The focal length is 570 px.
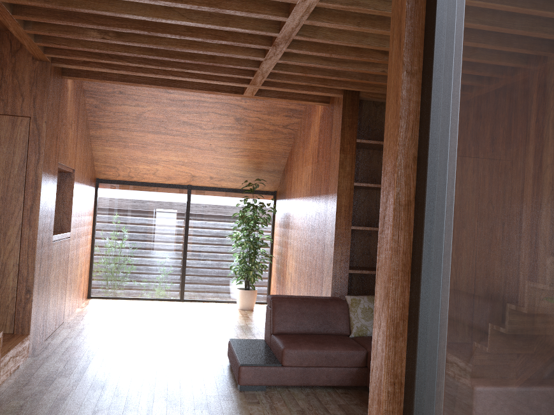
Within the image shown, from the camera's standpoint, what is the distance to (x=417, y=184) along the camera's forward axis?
1419 mm

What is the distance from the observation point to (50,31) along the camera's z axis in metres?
3.67

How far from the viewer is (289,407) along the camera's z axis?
3577 millimetres

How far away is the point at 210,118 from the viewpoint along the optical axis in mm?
6455

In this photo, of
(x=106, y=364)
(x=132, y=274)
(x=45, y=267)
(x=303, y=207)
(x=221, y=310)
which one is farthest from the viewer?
(x=132, y=274)

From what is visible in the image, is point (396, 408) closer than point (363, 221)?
Yes

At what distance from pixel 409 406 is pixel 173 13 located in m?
2.65

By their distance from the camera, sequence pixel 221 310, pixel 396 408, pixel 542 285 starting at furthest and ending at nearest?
pixel 221 310, pixel 396 408, pixel 542 285

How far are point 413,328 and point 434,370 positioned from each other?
4.4 inches

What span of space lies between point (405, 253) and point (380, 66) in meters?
2.92

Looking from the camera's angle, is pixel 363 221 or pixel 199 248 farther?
pixel 199 248

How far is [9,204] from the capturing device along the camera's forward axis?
4.37m

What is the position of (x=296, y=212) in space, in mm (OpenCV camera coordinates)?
(219, 54, 6445)

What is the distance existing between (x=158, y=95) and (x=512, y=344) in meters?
5.55

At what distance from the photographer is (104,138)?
6.69 meters

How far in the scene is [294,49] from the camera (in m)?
3.67

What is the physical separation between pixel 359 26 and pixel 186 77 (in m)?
1.91

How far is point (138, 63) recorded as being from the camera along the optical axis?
14.2ft

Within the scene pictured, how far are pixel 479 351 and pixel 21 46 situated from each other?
432 cm

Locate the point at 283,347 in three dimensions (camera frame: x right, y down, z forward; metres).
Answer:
(0.04, 0.97, 3.92)

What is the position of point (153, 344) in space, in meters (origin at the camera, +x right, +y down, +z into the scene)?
(-1.09, 1.22, 5.05)

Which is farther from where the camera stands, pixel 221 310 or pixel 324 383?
pixel 221 310

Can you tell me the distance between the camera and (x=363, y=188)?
16.9 feet
